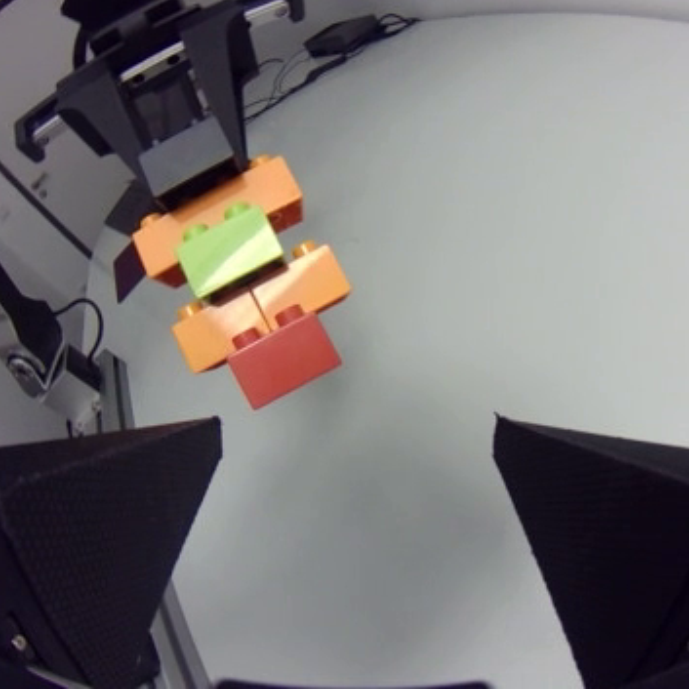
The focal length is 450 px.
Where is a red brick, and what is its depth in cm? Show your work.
Pixel: (283, 362)
Edge pixels: (237, 378), (325, 332)
Span in pixels = √((325 - 237)² + (378 - 332)²) = 99 px
Physical span ≈ 3.1 cm
Distance = focal length · physical span / span in pixels = 450 · 3.1 / 99 = 14.1 cm
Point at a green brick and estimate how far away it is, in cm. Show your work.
Pixel: (231, 246)
Edge pixels: (183, 271), (270, 226)
Span in pixels = √((270 - 183)² + (271 - 226)²) = 98 px
Physical span ≈ 3.1 cm
Distance = focal length · physical span / span in pixels = 450 · 3.1 / 98 = 14.2 cm
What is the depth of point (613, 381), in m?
0.223
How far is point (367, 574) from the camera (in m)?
0.228
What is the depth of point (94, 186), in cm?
237.1
